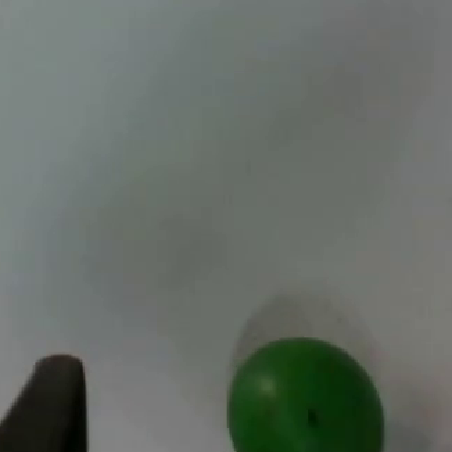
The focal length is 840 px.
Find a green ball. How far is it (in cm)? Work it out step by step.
Position in the image: (307, 419)
Endpoints: (228, 416), (383, 416)
Span in pixels = 383 - 228 = 155 px
True span ~ 4.2 cm
Depth = focal length * true span / span in pixels = 840 * 4.2 / 155 = 22.8 cm
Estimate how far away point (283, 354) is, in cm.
23.7
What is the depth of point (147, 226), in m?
0.280
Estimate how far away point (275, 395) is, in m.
0.230
